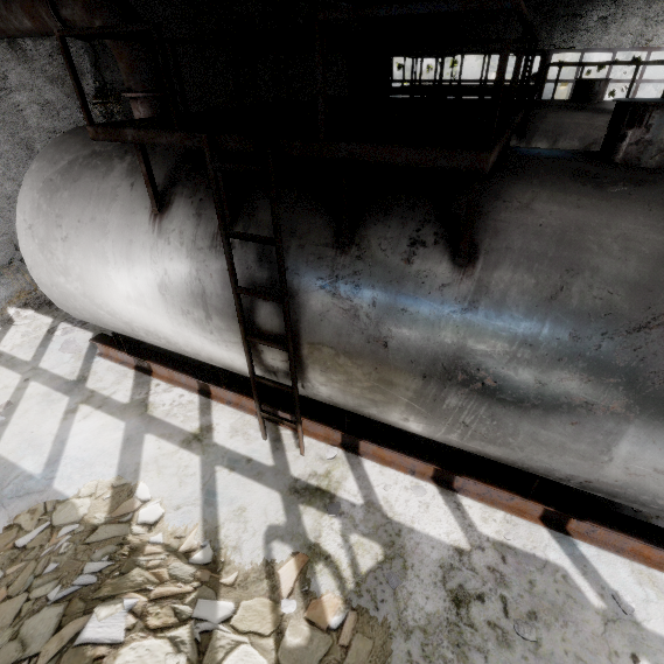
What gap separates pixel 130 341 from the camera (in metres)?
6.60

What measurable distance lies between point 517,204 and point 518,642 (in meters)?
4.00

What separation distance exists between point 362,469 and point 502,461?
1.82 m

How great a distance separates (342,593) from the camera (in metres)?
3.88

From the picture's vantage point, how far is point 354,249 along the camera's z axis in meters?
3.51

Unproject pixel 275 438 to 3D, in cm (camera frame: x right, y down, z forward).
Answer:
(-80, 154, 551)

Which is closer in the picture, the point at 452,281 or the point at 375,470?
the point at 452,281

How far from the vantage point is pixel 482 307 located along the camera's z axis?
3077mm

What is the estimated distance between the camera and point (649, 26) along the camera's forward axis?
1513cm

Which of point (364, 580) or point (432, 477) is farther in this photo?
point (432, 477)

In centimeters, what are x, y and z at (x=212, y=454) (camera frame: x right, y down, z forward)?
(-165, 170, 532)

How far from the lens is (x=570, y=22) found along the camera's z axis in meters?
16.1

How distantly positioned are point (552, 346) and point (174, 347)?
188 inches

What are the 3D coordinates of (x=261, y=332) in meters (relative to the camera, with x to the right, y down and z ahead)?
(-0.77, -0.01, 4.18)

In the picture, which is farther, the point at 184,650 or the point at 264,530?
the point at 264,530

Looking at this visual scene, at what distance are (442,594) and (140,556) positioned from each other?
317 cm

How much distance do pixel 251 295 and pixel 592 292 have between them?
2.98 meters

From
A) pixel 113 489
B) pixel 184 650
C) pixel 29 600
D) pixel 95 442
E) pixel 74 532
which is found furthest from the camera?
pixel 95 442

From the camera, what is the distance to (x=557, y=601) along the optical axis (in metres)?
3.73

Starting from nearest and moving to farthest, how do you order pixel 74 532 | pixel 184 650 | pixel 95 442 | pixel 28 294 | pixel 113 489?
1. pixel 184 650
2. pixel 74 532
3. pixel 113 489
4. pixel 95 442
5. pixel 28 294

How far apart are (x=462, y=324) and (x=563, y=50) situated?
835 inches

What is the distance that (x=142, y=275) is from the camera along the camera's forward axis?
15.4 ft

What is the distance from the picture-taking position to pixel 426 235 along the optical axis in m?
3.28
